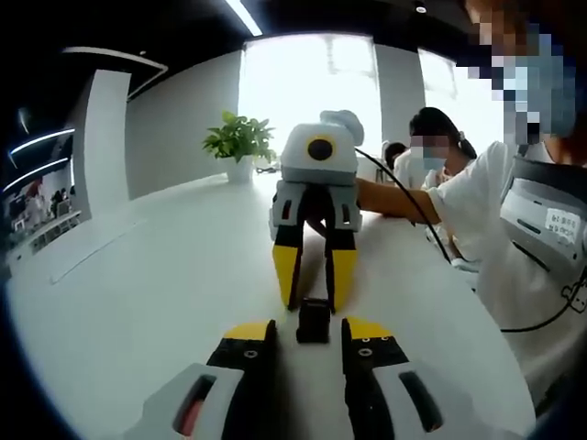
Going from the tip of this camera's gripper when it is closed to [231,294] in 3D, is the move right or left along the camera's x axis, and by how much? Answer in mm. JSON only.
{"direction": "left", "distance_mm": 58}

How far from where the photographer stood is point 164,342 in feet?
0.31

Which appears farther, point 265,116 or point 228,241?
point 265,116

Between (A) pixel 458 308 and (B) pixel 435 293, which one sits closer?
(A) pixel 458 308

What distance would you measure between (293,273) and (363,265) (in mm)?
89

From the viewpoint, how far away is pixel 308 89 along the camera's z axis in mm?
1869

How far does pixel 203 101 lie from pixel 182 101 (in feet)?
1.22

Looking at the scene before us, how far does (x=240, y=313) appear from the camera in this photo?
13.3cm

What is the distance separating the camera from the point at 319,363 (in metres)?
0.10

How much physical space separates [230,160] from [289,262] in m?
0.81

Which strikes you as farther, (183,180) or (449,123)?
(183,180)

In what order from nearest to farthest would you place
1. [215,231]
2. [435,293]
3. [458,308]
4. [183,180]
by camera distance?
[458,308]
[435,293]
[215,231]
[183,180]

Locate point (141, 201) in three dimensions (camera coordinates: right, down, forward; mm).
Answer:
(-692, -127, 619)

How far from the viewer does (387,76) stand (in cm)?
162.6

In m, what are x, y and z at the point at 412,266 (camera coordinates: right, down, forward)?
(0.121, 0.039, 0.187)

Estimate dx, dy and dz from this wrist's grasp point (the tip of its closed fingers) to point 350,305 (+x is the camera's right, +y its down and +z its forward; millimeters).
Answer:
(41, 8, 17)

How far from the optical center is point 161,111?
6.108ft

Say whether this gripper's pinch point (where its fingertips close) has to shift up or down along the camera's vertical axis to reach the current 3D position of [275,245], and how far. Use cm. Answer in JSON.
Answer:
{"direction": "up", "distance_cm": 3.9}

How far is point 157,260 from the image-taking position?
19.8 centimetres

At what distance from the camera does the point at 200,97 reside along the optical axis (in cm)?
185.8

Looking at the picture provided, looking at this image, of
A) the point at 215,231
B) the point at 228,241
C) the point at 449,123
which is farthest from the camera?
the point at 449,123

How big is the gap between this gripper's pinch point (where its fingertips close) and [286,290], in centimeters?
1.9

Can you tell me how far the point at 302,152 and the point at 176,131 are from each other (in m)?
2.83

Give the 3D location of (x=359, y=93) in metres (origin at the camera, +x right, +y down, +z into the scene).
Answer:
(0.674, -1.626, 1.822)

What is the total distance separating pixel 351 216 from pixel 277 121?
7.625 feet

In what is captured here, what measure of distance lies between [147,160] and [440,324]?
3349 mm

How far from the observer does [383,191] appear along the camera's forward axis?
0.32 meters
